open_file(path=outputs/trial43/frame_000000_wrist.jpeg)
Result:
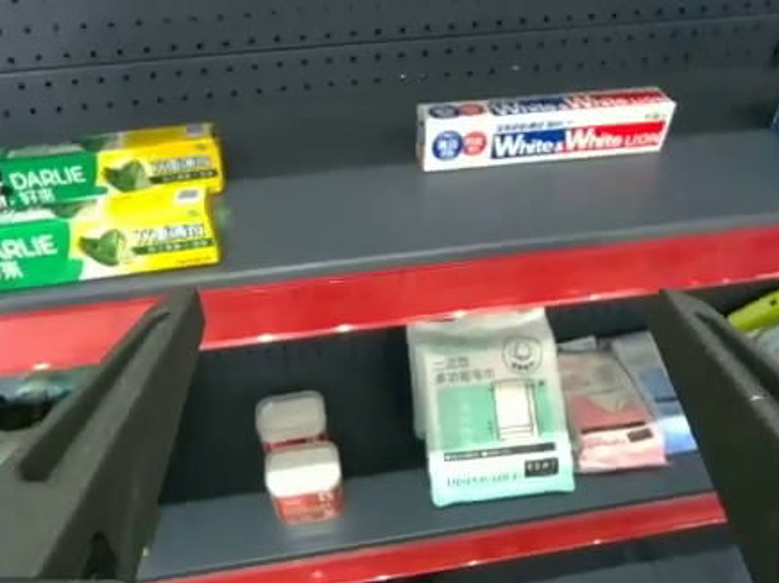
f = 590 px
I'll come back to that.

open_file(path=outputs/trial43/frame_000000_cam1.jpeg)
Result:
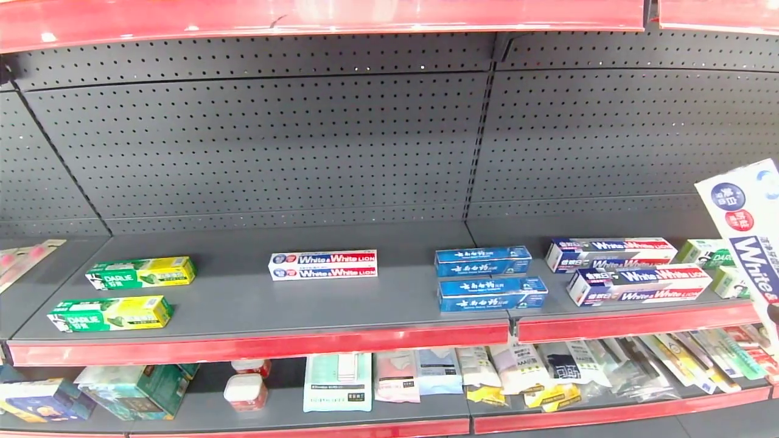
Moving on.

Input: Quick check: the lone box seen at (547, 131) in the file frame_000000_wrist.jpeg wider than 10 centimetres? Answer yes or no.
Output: No
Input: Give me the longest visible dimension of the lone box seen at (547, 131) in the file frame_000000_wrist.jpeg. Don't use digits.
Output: Twenty-one centimetres
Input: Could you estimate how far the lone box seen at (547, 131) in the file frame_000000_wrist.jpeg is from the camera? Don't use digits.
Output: Forty-eight centimetres
